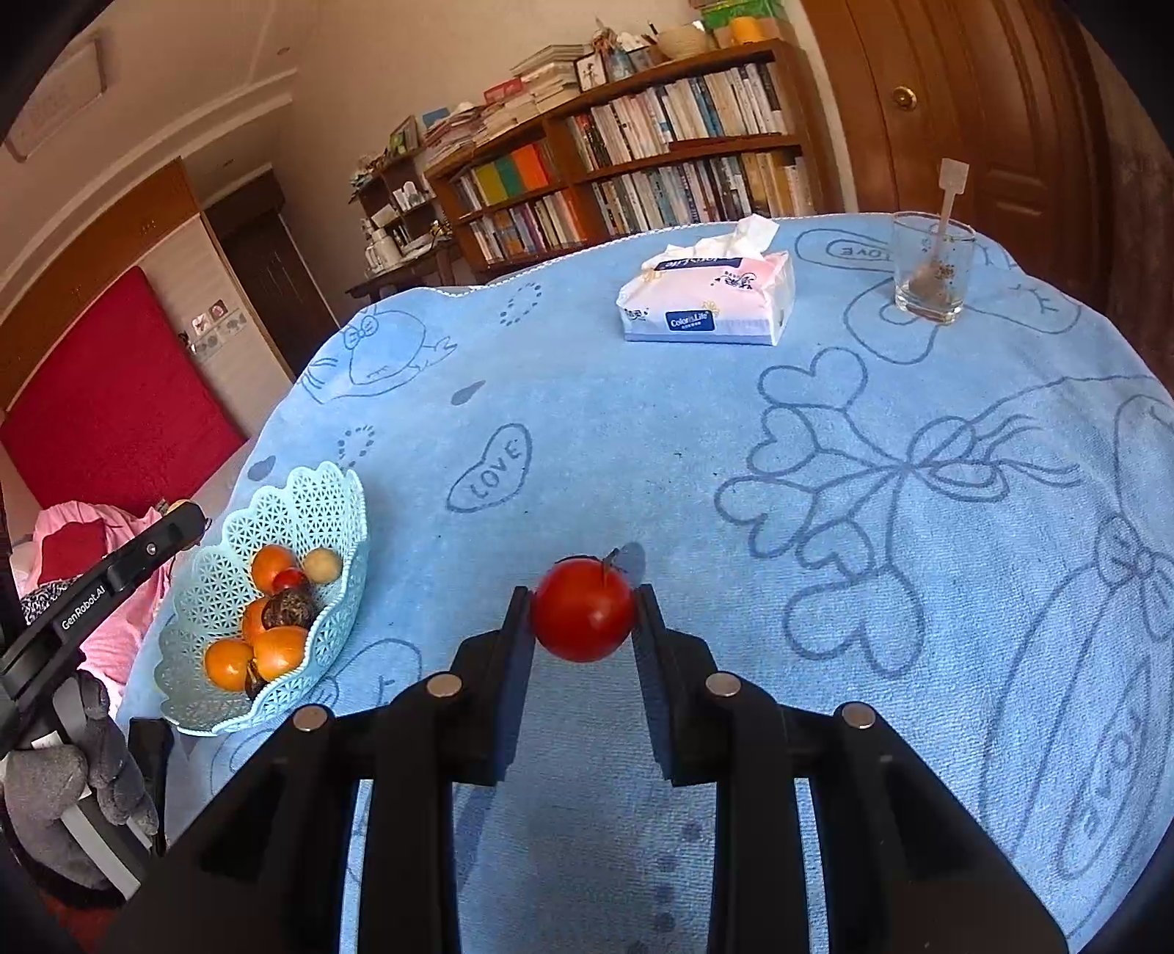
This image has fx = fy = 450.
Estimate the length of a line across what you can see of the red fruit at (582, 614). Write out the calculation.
True size ≈ 2.9 cm
Edge pixels: (573, 556), (591, 662)
Size in pixels = √((591 − 573)² + (662 − 556)²) = 108 px
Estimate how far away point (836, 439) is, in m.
0.216
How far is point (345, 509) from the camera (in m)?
0.289
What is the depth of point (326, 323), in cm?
480.3
